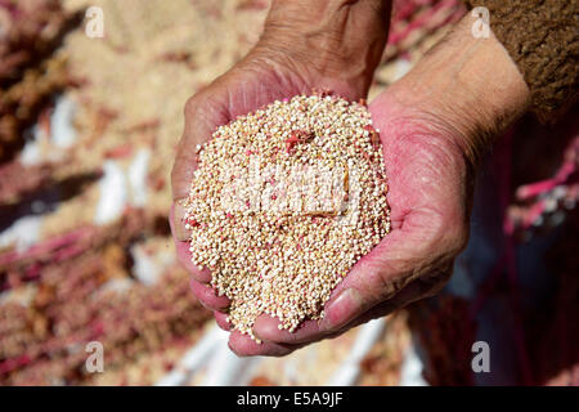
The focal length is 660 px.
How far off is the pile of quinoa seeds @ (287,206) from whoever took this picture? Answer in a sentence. Relative to the camera, the pile of quinoa seeds @ (287,206) sits at a depth of 34.1 cm.
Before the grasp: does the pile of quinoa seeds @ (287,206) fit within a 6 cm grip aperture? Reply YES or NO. NO
